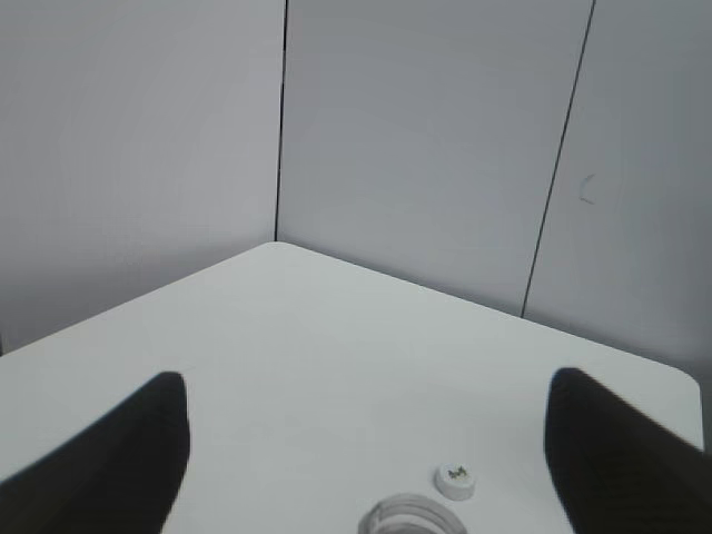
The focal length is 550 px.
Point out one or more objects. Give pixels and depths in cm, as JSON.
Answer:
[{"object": "cap", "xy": [455, 481], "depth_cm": 40.1}]

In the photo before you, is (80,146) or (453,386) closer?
(453,386)

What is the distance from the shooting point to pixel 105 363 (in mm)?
509

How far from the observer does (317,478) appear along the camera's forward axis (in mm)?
405

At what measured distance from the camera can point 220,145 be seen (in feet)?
2.42

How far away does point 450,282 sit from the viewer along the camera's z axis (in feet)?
2.41

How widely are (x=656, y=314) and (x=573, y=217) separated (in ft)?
0.46

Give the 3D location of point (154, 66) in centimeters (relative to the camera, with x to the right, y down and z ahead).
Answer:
(-23.0, -20.7, 62.7)

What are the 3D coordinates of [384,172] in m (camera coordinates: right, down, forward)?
(0.039, -0.102, 0.740)

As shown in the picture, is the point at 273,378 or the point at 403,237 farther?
the point at 403,237

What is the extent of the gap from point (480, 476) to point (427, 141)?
41.4cm

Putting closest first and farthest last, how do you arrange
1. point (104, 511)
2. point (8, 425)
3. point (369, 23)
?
point (104, 511) < point (8, 425) < point (369, 23)

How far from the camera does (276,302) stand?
0.66 meters

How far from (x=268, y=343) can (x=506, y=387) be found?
0.798 ft

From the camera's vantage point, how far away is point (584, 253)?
64.0 cm

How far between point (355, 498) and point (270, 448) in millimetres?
79

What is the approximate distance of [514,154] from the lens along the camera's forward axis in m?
0.65

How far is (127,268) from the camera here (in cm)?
68.3
